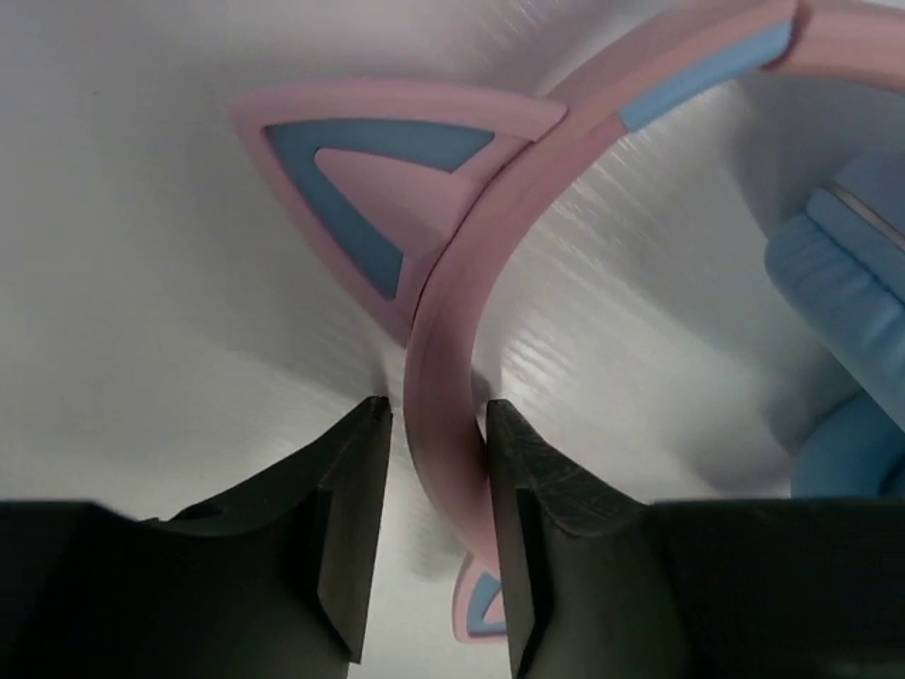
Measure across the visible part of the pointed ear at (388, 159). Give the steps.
Physical size ≈ 3.6 cm
Opposite edges: (286, 88), (466, 213)
Apparent size = √((466 - 286)² + (213 - 88)²) = 219 px
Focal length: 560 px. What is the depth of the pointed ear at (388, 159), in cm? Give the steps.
Distance = focal length · physical size / apparent size = 560 · 3.6 / 219 = 9.2 cm
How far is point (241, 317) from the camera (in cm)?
13.6
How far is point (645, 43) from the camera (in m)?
0.082
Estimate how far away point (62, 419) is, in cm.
15.2
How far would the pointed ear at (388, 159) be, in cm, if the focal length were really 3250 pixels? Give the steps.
Distance = focal length · physical size / apparent size = 3250 · 3.6 / 219 = 53.4 cm
